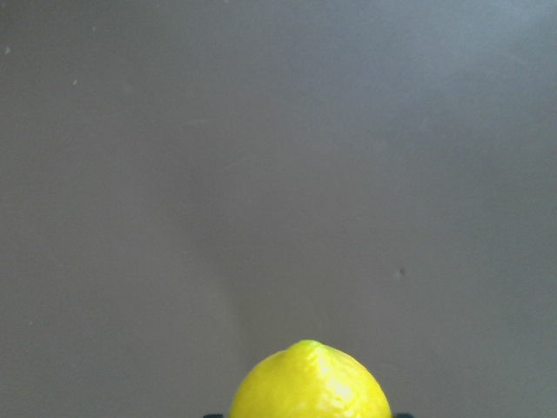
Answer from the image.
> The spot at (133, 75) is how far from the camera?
~203 millimeters.
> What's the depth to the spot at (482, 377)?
~229 millimeters.
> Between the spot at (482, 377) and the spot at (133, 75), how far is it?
~250 millimeters.
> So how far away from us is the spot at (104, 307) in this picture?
~190 millimeters.
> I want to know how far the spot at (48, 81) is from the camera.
~194 millimeters.
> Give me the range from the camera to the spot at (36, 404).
~180 millimeters.
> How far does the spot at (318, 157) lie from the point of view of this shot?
~221 millimeters.
